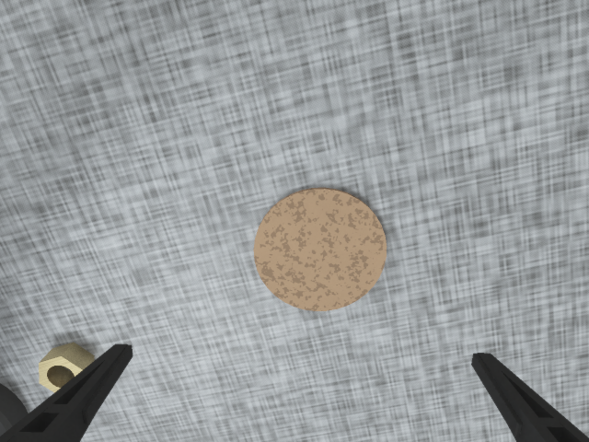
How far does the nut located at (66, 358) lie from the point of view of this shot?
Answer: 0.289 meters
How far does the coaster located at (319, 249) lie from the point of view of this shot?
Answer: 0.271 meters
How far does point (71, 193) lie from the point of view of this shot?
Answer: 0.265 meters
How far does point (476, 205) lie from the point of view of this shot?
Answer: 0.263 meters
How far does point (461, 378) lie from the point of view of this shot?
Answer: 0.308 meters
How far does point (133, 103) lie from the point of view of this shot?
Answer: 0.246 meters
